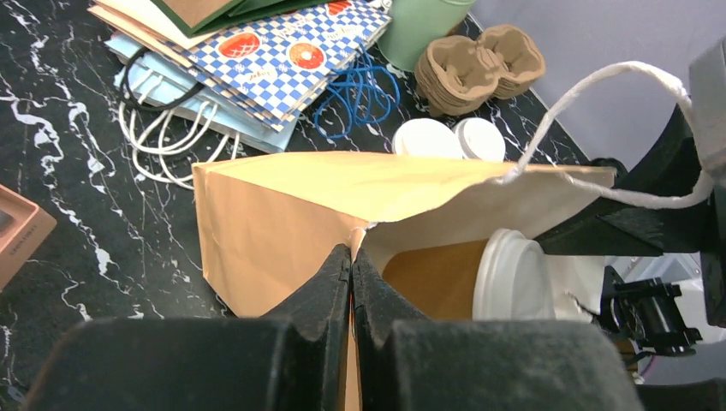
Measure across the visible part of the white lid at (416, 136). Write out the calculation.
Physical span ≈ 8.0 cm
Edge pixels: (394, 135), (457, 139)
Apparent span = √((457 - 394)² + (139 - 135)²) = 63 px
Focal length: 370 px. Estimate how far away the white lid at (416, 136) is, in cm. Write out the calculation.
Depth = focal length · physical span / apparent span = 370 · 8.0 / 63 = 47.0 cm
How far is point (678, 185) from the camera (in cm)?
15.4
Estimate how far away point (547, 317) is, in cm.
23.2
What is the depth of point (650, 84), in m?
0.58
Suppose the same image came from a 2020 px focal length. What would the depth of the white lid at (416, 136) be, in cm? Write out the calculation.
Depth = focal length · physical span / apparent span = 2020 · 8.0 / 63 = 256.5 cm
